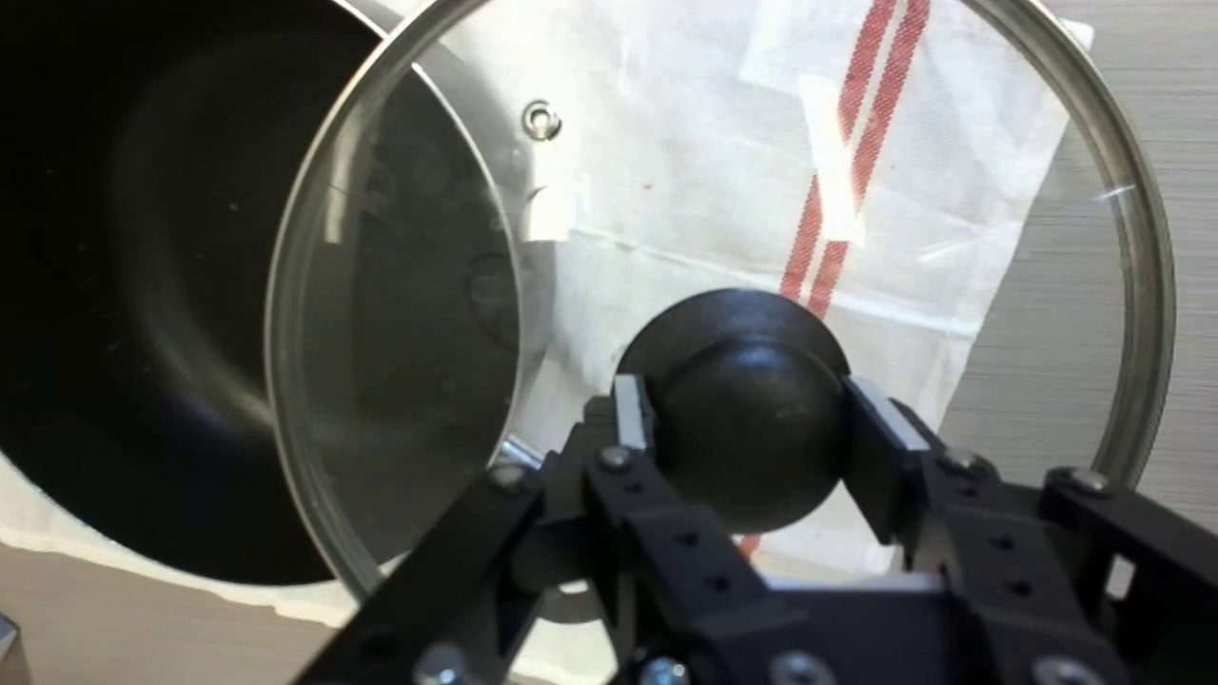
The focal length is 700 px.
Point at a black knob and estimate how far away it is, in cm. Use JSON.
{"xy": [756, 441], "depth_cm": 15.4}
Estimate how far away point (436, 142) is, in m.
0.20
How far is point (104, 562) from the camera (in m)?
0.44
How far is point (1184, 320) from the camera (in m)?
0.32
